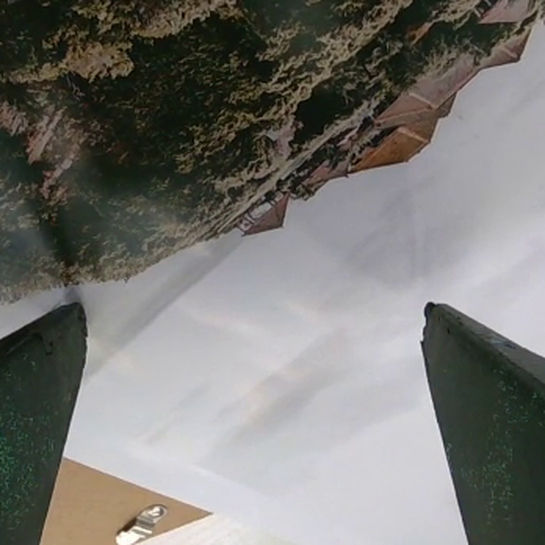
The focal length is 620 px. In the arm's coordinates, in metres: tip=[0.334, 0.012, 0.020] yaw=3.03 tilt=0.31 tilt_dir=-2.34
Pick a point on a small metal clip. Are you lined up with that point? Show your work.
Small metal clip: at (138, 530)
Going straight down, the gripper lands at: (248, 299)
Offset right in the image ≈ -0.040 m
Offset up in the image ≈ -0.100 m
Image right, in the arm's axes = (cos(yaw), sin(yaw)) = (cos(3.03), sin(3.03)) = (-0.994, 0.111)
Image up, in the arm's axes = (-sin(yaw), cos(yaw)) = (-0.111, -0.994)
Move = offset right × image right + offset up × image up = -0.040 × (-0.994, 0.111) + (-0.100) × (-0.111, -0.994) = (0.051, 0.095) m
New position = tip + move = (0.334, 0.012) + (0.051, 0.095) = (0.385, 0.107) m
Length of the move = √(0.051² + 0.095²) = 0.108 m
Lined up (within 0.02 m)? 0.108 ≥ 0.02, so no
